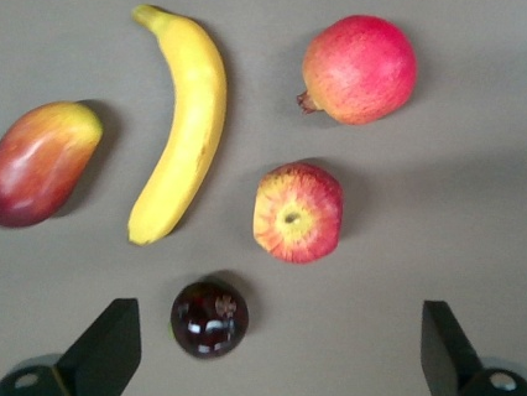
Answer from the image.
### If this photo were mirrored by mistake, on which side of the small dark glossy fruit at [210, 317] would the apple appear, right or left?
left

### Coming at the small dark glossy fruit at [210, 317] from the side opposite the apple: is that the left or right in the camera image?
left

